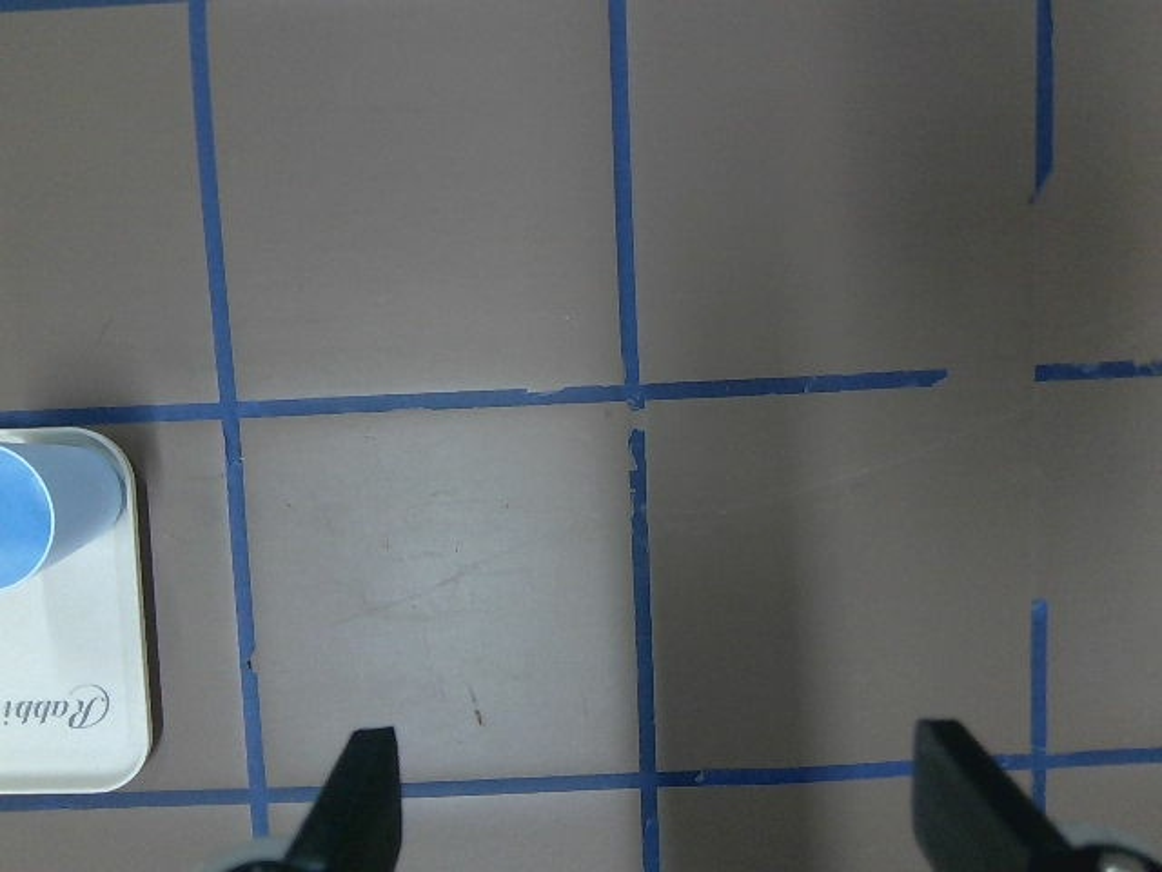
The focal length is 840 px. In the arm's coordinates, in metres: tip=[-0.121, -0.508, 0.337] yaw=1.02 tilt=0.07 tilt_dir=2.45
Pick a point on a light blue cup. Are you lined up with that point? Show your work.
Light blue cup: at (62, 498)
Spot straight below the gripper: (606, 510)
Offset right in the image ≈ -0.279 m
Offset up in the image ≈ 0.021 m
Image right, in the arm's axes = (cos(yaw), sin(yaw)) = (cos(1.02), sin(1.02)) = (0.523, 0.852)
Image up, in the arm's axes = (-sin(yaw), cos(yaw)) = (-0.852, 0.523)
Move = offset right * image right + offset up * image up = -0.279 * (0.523, 0.852) + 0.021 * (-0.852, 0.523) = (-0.164, -0.227) m
Target = tip + move = (-0.121, -0.508) + (-0.164, -0.227) = (-0.285, -0.735) m
Distance to move = sqrt((-0.164)^2 + (-0.227)^2) = 0.280 m
Lined up (within 0.02 m)? 0.280 >= 0.02, so no
